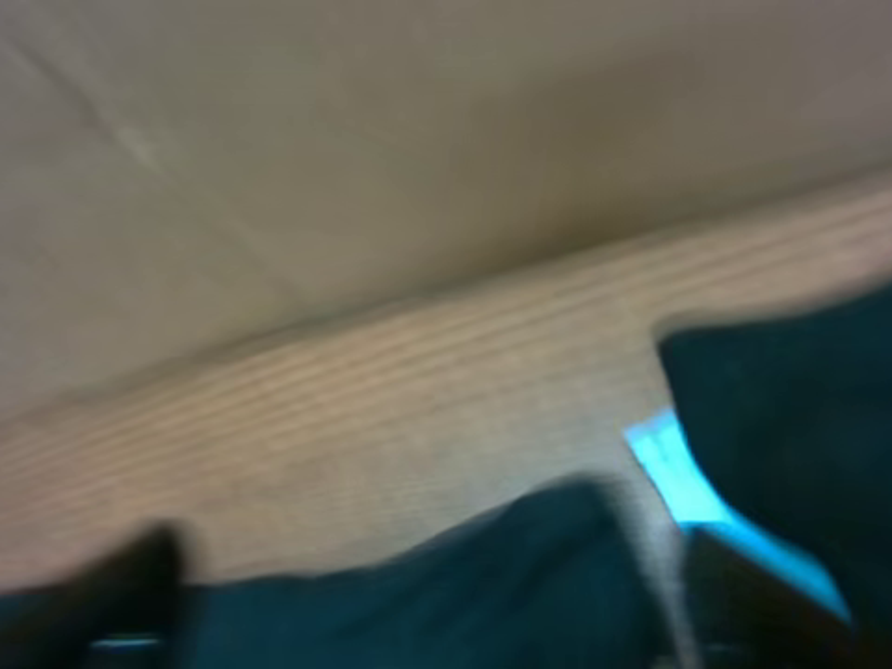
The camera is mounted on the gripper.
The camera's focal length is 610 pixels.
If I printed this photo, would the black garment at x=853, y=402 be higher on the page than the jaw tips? Yes
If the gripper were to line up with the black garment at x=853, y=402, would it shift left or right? Right
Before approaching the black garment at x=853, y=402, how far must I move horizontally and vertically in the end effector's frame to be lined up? Right: 14.4 centimetres, then down: 3.5 centimetres
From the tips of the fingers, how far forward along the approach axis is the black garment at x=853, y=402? 10.5 centimetres
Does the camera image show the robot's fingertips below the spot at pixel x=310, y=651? No
